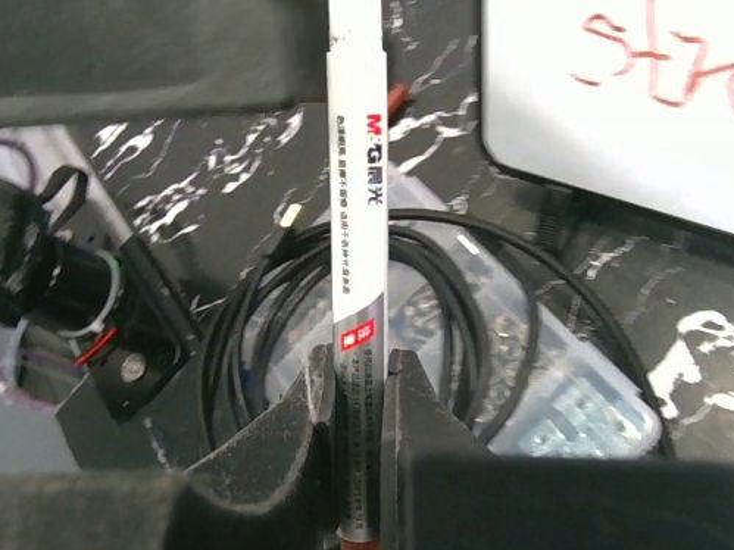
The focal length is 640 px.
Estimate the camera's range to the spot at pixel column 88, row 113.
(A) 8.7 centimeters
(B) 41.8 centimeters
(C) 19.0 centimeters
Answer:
(A) 8.7 centimeters
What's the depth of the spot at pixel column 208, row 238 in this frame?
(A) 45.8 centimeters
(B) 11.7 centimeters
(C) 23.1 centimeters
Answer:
(A) 45.8 centimeters
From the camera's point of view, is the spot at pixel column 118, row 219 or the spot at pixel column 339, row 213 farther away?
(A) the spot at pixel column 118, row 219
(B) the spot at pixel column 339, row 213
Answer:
(A) the spot at pixel column 118, row 219
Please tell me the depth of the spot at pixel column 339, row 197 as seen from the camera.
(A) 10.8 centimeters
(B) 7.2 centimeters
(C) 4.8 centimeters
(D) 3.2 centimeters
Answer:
(A) 10.8 centimeters
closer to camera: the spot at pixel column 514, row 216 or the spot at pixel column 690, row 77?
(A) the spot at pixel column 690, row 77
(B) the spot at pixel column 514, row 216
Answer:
(A) the spot at pixel column 690, row 77
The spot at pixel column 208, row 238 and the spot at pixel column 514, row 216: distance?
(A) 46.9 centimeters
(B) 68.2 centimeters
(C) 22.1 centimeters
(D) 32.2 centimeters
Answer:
(C) 22.1 centimeters
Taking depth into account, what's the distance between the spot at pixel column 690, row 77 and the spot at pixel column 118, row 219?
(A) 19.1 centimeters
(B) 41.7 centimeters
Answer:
(B) 41.7 centimeters
